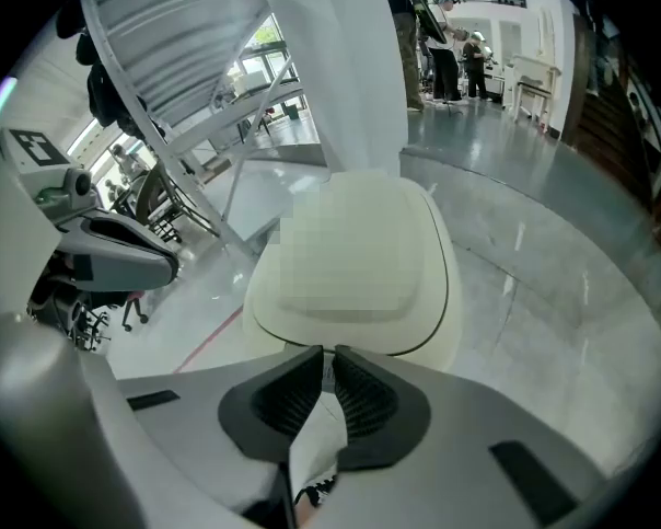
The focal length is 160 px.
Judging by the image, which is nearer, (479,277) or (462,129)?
(479,277)

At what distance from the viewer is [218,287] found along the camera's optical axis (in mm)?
846

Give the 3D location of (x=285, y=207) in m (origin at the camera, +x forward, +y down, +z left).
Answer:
(0.700, -0.254, 0.204)

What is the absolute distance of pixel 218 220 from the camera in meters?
0.48

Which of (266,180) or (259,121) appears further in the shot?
(266,180)

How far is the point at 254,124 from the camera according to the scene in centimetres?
38.5

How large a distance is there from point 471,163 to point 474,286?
419mm

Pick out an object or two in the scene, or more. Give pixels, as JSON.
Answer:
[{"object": "lid", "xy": [352, 265]}]

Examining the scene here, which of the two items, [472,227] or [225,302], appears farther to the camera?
[225,302]

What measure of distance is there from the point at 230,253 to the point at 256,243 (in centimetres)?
46.6

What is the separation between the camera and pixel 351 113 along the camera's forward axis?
337 mm

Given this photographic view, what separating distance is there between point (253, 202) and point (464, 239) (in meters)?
1.00

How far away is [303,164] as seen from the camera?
3.101 ft

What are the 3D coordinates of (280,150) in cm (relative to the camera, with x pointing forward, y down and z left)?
(99.9, -80.5, 35.4)

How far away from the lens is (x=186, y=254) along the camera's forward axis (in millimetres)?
1137

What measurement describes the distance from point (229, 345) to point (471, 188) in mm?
1098

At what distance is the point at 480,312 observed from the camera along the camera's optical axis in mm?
434

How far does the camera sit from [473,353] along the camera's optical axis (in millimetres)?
384
